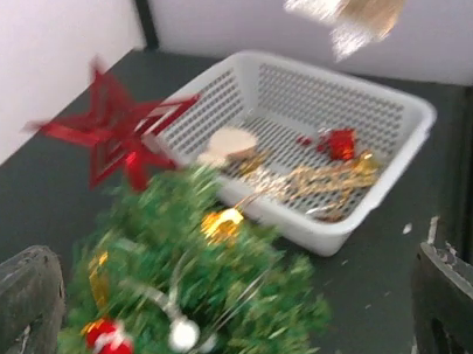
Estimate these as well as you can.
How close are the fingertips to the silver ball, distance-wise? Give it in cm.
18.9
